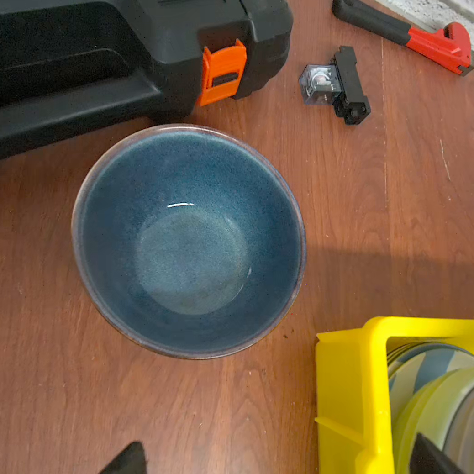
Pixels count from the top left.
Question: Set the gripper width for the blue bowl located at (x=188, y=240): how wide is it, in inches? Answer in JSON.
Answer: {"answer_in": 5.6}

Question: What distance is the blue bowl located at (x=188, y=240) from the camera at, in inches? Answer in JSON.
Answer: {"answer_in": 9.9}

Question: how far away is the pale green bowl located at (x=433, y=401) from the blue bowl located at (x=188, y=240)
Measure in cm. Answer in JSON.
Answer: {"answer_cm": 21.1}

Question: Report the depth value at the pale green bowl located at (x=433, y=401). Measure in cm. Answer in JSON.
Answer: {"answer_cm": 20.7}

